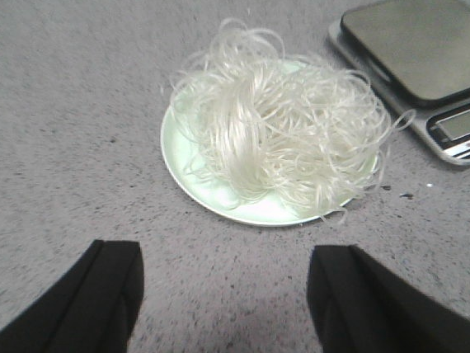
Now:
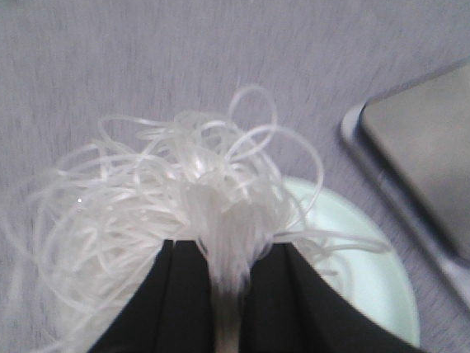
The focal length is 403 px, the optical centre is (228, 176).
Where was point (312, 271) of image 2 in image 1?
on the gripper
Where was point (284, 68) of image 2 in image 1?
[285, 6]
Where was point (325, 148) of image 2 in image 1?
[316, 54]
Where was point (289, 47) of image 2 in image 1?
out of view
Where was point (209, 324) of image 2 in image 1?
on the gripper
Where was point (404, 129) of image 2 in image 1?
[373, 28]
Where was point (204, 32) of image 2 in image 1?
out of view
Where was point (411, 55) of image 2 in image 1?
out of view
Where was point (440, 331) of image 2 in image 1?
[399, 159]
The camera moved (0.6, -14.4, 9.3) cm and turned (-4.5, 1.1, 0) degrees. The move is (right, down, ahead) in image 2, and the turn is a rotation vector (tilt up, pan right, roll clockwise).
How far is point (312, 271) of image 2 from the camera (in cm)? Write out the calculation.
Same point in image 1: it moves with the camera, so can't triangulate
Estimated depth ≈ 9.6 cm
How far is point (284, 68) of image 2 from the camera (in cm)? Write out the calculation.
Same point in image 1: (285, 6)
Lens distortion: small
Corrected for the turn = (285, 6) rotated by (4.5, -1.1, 0) degrees = (279, -32)
Shift in y = -32 - 68 = -100 px
Pixels from centre = -32 - 176 = -208 px
Depth = (focal length * move down - pixels from centre * move ahead) / shift = (403 * (-14.4) - (-208) * 9.3) / (-100) = (-5803.2 - (-1934.4)) / (-100) = -3868.8 / (-100) = 38.7 cm
